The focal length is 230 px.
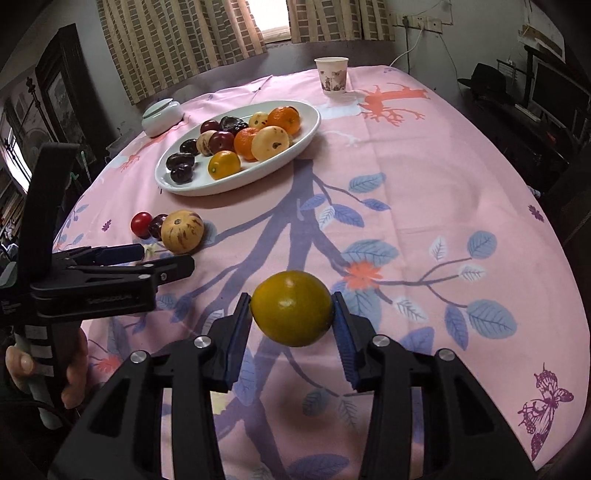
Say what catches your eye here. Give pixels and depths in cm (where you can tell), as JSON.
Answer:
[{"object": "pale lidded ceramic jar", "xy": [162, 114], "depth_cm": 49.9}, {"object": "striped pepino melon", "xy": [182, 231], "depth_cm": 19.1}, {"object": "red tomato", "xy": [140, 223], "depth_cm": 23.2}, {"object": "white oval plate", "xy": [310, 122]}, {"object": "yellow tomato", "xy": [292, 308], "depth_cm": 10.0}, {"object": "paper cup", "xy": [331, 75], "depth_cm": 37.6}]

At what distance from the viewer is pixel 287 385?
12.1cm

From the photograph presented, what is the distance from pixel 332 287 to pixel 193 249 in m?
0.142

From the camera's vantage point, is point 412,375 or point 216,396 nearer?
point 412,375

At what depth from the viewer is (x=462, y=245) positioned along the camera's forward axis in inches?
5.70

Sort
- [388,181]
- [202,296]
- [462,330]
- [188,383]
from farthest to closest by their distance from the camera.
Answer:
[388,181] > [202,296] > [462,330] > [188,383]

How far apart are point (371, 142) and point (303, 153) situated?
8.9 cm

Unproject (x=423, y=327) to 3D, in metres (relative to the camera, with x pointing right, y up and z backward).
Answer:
(0.082, -0.054, -0.119)

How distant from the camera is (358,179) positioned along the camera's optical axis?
0.730 ft

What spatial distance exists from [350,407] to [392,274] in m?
0.093

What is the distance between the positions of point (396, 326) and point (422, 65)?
4.234 feet

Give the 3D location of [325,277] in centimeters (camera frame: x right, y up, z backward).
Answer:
(2.4, -2.6, -16.3)

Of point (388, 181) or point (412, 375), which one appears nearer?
point (412, 375)

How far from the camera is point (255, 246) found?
0.199 meters

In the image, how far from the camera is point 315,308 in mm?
101

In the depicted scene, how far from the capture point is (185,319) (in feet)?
0.540

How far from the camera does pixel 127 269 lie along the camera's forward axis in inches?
4.28

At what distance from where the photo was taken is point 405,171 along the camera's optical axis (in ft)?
0.702
